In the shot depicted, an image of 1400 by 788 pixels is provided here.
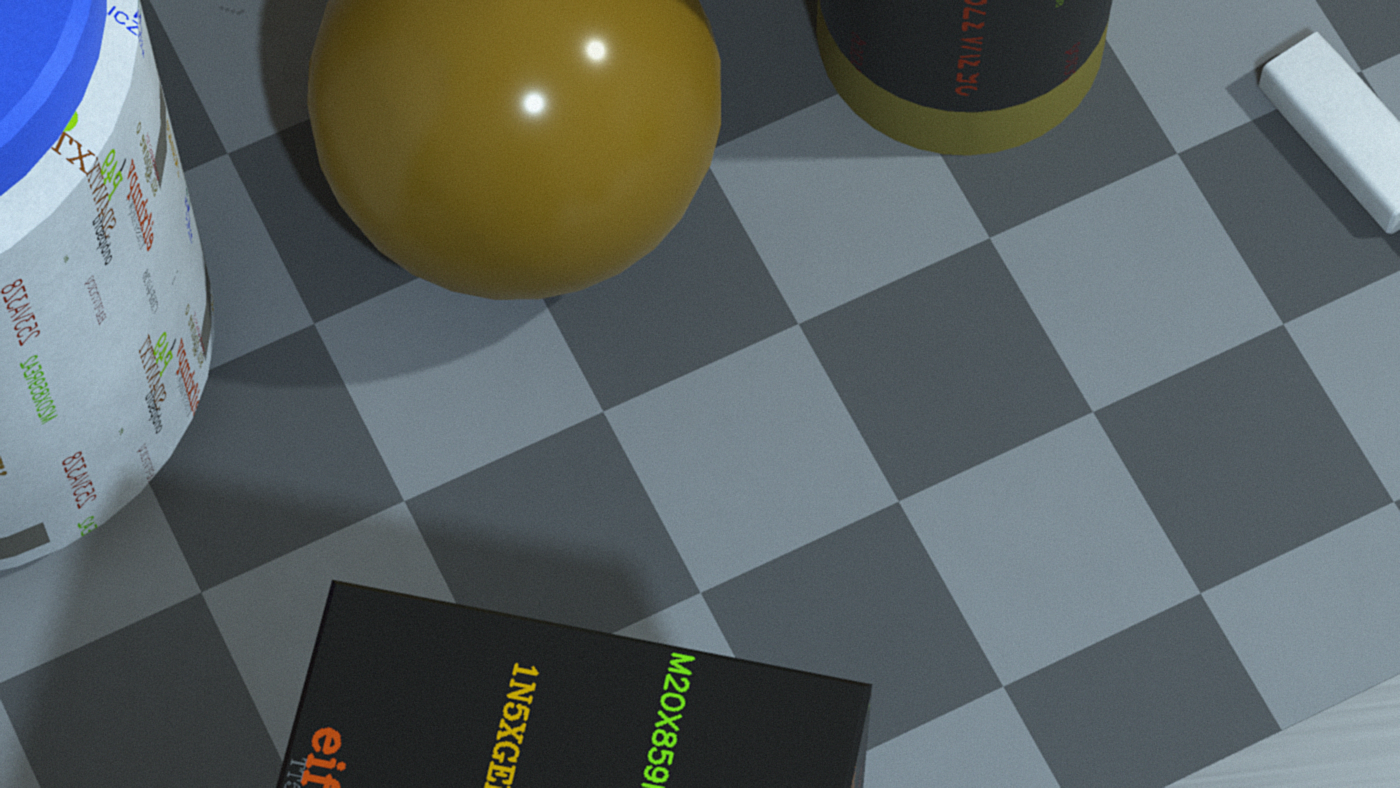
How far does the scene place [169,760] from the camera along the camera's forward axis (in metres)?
0.646

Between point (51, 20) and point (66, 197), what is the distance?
0.086 ft

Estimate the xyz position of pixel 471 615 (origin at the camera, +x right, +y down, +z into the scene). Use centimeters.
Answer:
(-2.8, 2.7, 49.9)

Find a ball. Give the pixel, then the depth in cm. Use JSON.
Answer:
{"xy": [515, 133], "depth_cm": 62.7}

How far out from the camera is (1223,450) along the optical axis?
0.668 m

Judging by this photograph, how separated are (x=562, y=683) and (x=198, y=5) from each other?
0.243m

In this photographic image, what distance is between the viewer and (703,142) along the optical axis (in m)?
0.648

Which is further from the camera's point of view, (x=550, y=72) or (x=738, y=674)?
(x=550, y=72)

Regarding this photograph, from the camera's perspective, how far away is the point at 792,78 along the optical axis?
69.8cm

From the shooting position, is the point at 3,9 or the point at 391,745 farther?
the point at 3,9

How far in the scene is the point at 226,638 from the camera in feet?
2.149

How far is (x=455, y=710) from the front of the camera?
1.621 ft

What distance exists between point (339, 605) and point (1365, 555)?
220 millimetres

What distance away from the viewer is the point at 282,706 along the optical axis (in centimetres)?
65.0

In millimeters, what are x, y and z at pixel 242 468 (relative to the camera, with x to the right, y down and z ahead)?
(-75, 12, 668)

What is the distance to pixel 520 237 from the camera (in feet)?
2.087

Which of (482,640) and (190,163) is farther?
(190,163)

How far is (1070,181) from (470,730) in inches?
9.03
